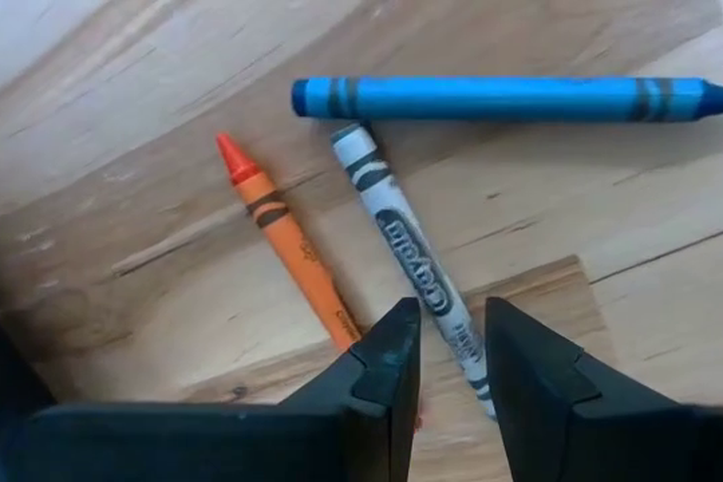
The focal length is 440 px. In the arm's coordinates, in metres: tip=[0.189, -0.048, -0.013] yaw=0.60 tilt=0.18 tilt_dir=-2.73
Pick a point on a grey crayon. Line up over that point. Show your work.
Grey crayon: at (411, 257)
Spot straight below the gripper: (456, 320)
Error right in the picture ≈ -0.010 m
Error up in the picture ≈ 0.017 m
Picture right, in the arm's axes = (cos(yaw), sin(yaw)) = (cos(0.60), sin(0.60)) = (0.825, 0.565)
Picture up, in the arm's axes = (-sin(yaw), cos(yaw)) = (-0.565, 0.825)
Move = error right × picture right + error up × picture up = -0.010 × (0.825, 0.565) + 0.017 × (-0.565, 0.825) = (-0.018, 0.008) m
New position = tip + move = (0.189, -0.048) + (-0.018, 0.008) = (0.171, -0.040) m
Distance to move = √((-0.018)² + 0.008²) = 0.01970 m
Lined up before moving (within 0.02 m)? 0.01970 < 0.02, so yes
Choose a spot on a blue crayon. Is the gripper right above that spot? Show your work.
Blue crayon: at (520, 98)
Spot straight below the gripper: (456, 320)
Error right in the picture ≈ 0.012 m
Error up in the picture ≈ 0.053 m
Picture right, in the arm's axes = (cos(yaw), sin(yaw)) = (cos(0.60), sin(0.60)) = (0.825, 0.565)
Picture up, in the arm's axes = (-sin(yaw), cos(yaw)) = (-0.565, 0.825)
Move = error right × picture right + error up × picture up = 0.012 × (0.825, 0.565) + 0.053 × (-0.565, 0.825) = (-0.020, 0.051) m
New position = tip + move = (0.189, -0.048) + (-0.020, 0.051) = (0.169, 0.003) m
Distance to move = √((-0.020)² + 0.051²) = 0.055 m
Lined up (within 0.02 m)? 0.055 ≥ 0.02, so no
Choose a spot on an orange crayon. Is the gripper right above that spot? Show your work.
Orange crayon: at (285, 240)
Spot straight below the gripper: (456, 320)
Error right in the picture ≈ -0.042 m
Error up in the picture ≈ 0.019 m
Picture right, in the arm's axes = (cos(yaw), sin(yaw)) = (cos(0.60), sin(0.60)) = (0.825, 0.565)
Picture up, in the arm's axes = (-sin(yaw), cos(yaw)) = (-0.565, 0.825)
Move = error right × picture right + error up × picture up = -0.042 × (0.825, 0.565) + 0.019 × (-0.565, 0.825) = (-0.045, -0.008) m
New position = tip + move = (0.189, -0.048) + (-0.045, -0.008) = (0.144, -0.056) m
Distance to move = √((-0.045)² + (-0.008)²) = 0.046 m
Lined up (within 0.02 m)? 0.046 ≥ 0.02, so no
